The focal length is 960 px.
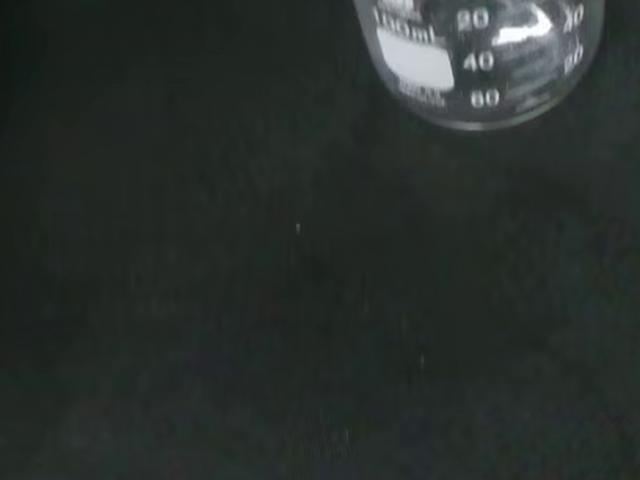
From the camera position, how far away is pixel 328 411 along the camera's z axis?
0.598 ft

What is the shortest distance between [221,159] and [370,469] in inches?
3.06

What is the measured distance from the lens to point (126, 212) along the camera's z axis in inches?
8.42

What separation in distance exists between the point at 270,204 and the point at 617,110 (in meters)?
0.074

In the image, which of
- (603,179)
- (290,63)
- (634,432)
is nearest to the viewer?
(634,432)

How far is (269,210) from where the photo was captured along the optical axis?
20.6 cm

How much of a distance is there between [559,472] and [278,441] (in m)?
0.050

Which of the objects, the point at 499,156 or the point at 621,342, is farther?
the point at 499,156

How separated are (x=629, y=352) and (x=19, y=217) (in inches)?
5.29

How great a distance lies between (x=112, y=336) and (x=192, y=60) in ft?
0.236

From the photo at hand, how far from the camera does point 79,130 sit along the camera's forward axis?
0.748 ft

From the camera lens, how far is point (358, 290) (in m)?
0.192

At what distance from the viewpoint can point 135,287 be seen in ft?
0.670

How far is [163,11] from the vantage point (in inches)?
9.46

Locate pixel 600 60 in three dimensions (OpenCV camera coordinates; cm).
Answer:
(5.9, -3.8, 20.5)

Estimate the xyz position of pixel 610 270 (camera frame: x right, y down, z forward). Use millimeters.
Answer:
(54, 6, 183)

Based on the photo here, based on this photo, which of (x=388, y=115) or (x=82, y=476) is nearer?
(x=82, y=476)

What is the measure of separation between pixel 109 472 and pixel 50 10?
127mm

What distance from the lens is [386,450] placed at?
0.177 meters

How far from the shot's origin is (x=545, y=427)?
17.3 cm

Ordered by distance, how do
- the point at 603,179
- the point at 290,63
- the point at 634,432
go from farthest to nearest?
the point at 290,63, the point at 603,179, the point at 634,432

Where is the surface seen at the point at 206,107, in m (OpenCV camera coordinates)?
(-0.027, -0.031, 0.223)

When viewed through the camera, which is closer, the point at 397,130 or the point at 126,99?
the point at 397,130
